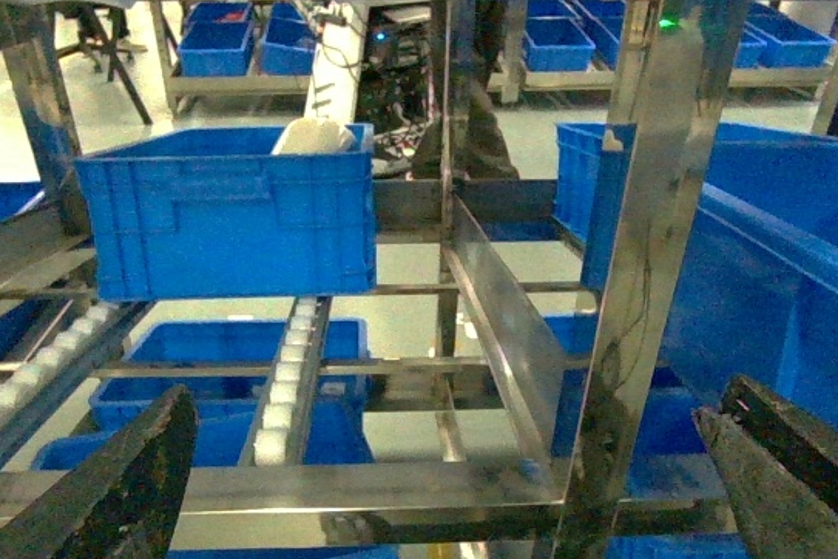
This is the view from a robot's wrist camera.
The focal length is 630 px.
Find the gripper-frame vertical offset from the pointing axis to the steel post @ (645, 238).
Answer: 7.8 cm down.
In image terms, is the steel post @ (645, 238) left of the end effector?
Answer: Nope
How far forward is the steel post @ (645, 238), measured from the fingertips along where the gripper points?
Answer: Roughly 20.6 cm.
